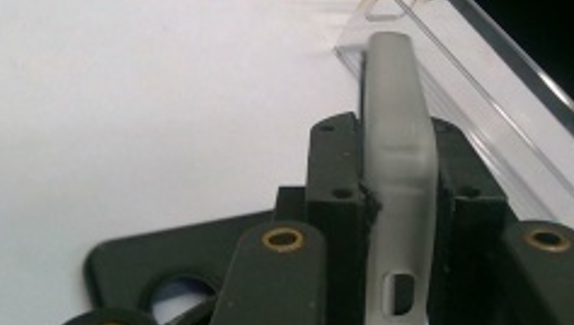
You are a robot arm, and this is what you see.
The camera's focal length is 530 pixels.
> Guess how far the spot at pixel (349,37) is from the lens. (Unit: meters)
I'd estimate 0.415 meters.
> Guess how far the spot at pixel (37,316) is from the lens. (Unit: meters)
I'd estimate 0.214 meters.
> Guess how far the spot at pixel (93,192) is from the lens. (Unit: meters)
I'd estimate 0.258 meters.
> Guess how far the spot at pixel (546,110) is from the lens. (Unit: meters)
I'd estimate 0.400 meters.
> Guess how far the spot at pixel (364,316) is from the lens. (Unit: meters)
I'd estimate 0.088 meters.
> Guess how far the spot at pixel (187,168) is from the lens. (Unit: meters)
I'd estimate 0.291 meters.
